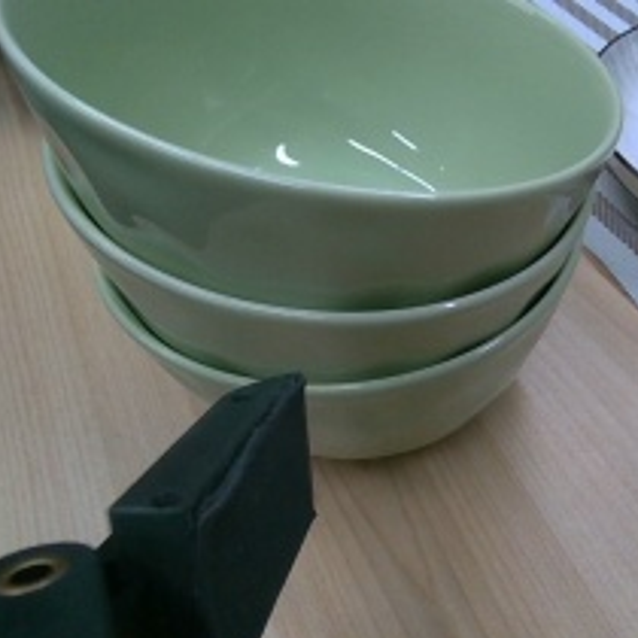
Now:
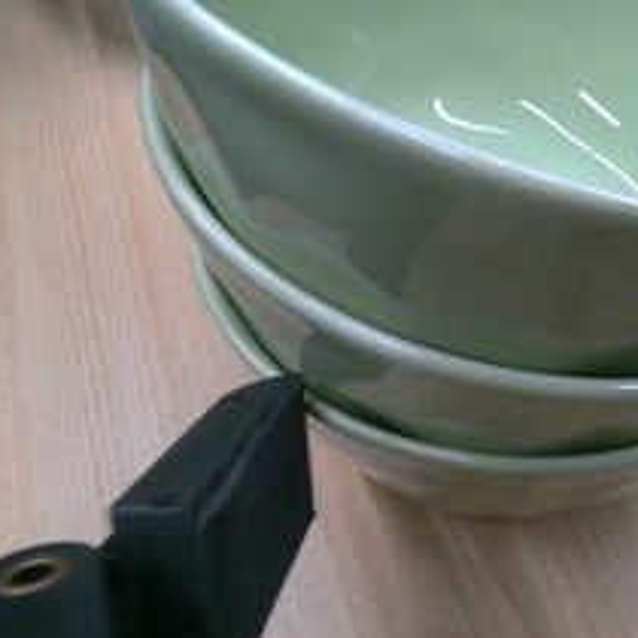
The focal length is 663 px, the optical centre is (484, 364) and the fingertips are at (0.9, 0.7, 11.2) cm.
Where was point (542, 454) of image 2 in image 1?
[357, 381]
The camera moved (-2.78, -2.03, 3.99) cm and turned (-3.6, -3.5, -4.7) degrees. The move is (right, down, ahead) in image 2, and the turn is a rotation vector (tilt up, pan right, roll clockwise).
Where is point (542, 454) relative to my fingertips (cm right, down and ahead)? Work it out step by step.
Match in image 1: (357, 381)
Lens distortion: small
With the camera's turn undone = (357, 381) rotated by (3.6, 3.5, 4.7) degrees = (399, 331)
Parallax in x = 399 - 542 = -143 px
Pixels from centre = 399 - 484 = -85 px
Depth = (focal length * move right - pixels from centre * move ahead) / parallax = (663 * (-2.78) - (-85) * 3.99) / (-143) = (-1843.14 - (-339.15)) / (-143) = -1503.99 / (-143) = 10.5 cm
Right of the camera = (x - centre x) * depth / focal length = (542 - 484) * 10.5 / 663 = 0.9 cm
Down from the camera = (y - centre y) * depth / focal length = (454 - 364) * 10.5 / 663 = 1.4 cm
Offset = (right, down, depth) - fingertips = (0.9, 1.4, 10.5) - (0.9, 0.7, 11.2) = (0.0, 0.7, -0.7) cm
Between the fingers? yes
